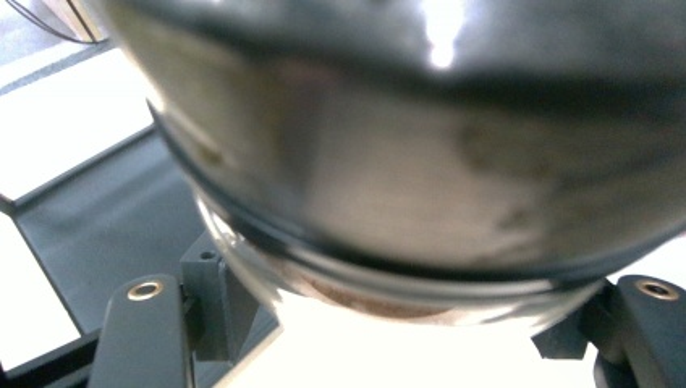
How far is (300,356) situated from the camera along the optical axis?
247 mm

